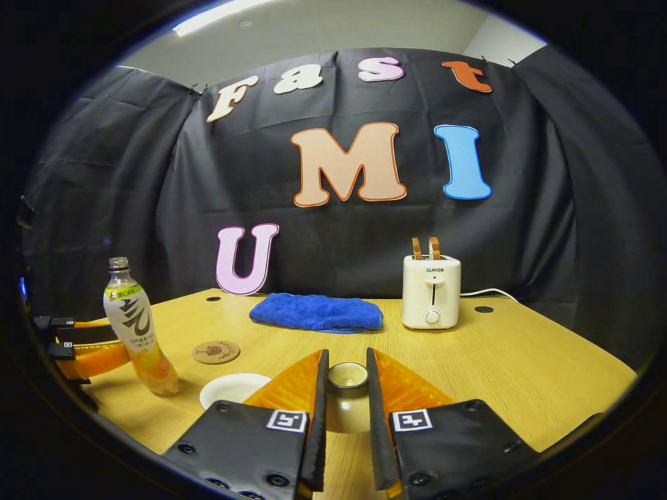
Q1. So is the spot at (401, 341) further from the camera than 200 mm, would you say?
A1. Yes

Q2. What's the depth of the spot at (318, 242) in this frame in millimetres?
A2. 792

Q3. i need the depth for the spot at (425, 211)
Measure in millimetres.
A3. 673

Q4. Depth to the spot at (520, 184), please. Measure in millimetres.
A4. 506

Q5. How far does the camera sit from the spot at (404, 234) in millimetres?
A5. 710

